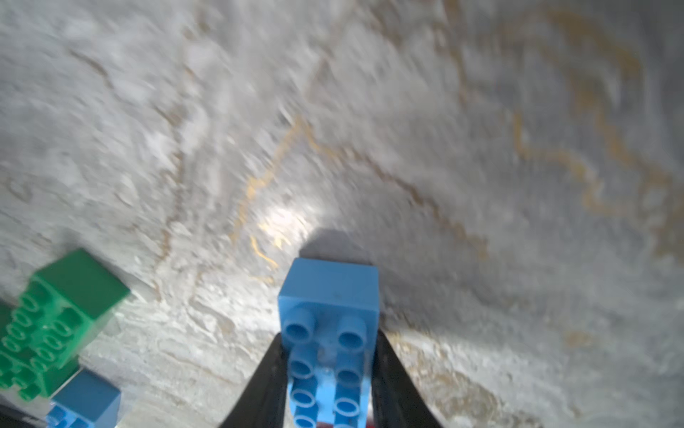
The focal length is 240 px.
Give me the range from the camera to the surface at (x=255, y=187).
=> 8.6 cm
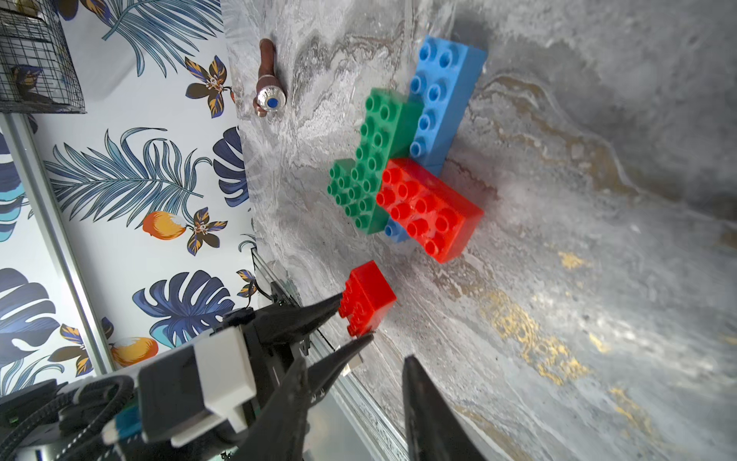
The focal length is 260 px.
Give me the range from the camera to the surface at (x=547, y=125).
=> 12.7 cm
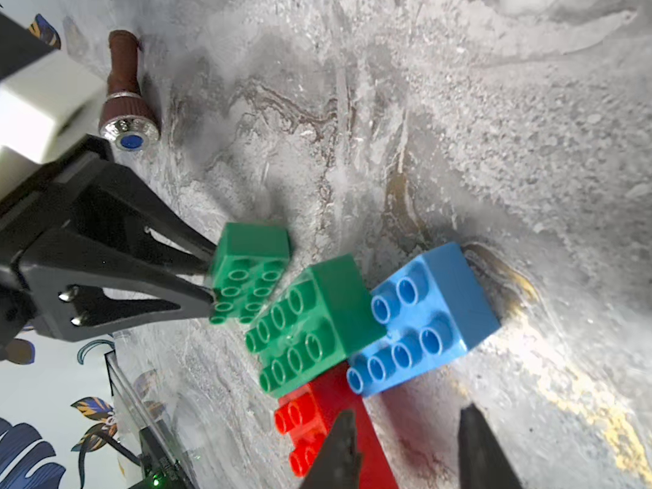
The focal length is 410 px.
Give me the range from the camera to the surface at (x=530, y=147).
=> 10.9 cm
